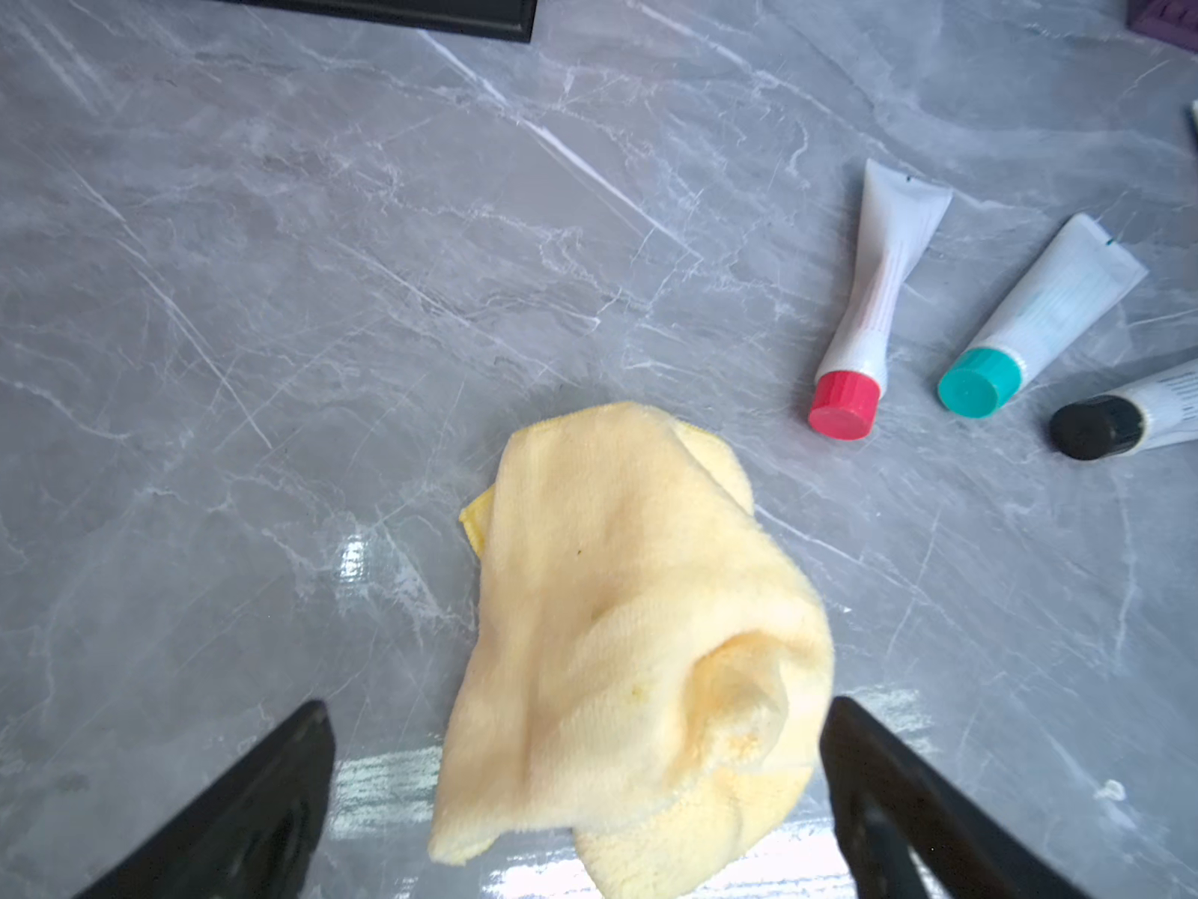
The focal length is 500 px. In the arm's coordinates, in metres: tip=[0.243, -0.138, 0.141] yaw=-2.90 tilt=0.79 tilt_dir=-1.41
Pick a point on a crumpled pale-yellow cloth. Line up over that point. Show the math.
Crumpled pale-yellow cloth: at (624, 623)
Where the gripper would land: (565, 678)
Error right in the image: about 0.020 m
Error up in the image: about 0.017 m
Image right, in the arm's axes = (cos(yaw), sin(yaw)) = (cos(-2.90), sin(-2.90)) = (-0.971, -0.239)
Image up, in the arm's axes = (-sin(yaw), cos(yaw)) = (0.239, -0.971)
Move = error right * image right + error up * image up = 0.020 * (-0.971, -0.239) + 0.017 * (0.239, -0.971) = (-0.015, -0.021) m
New position = tip + move = (0.243, -0.138) + (-0.015, -0.021) = (0.228, -0.159) m
Length of the move = sqrt((-0.015)^2 + (-0.021)^2) = 0.026 m
Lined up to begin with (within 0.02 m)? 0.026 >= 0.02, so no
